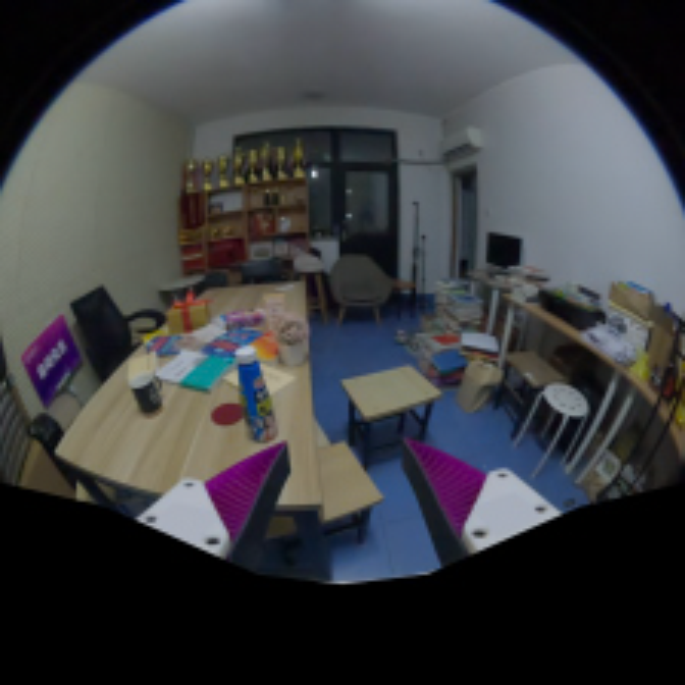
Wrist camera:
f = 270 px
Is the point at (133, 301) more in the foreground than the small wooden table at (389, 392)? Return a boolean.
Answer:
false
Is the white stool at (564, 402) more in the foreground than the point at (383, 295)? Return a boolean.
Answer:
true
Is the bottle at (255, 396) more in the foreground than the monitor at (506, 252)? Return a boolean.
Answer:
true
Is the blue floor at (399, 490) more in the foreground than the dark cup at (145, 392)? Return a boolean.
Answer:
false
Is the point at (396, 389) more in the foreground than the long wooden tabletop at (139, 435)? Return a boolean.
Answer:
false
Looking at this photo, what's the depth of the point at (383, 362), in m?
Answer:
2.466
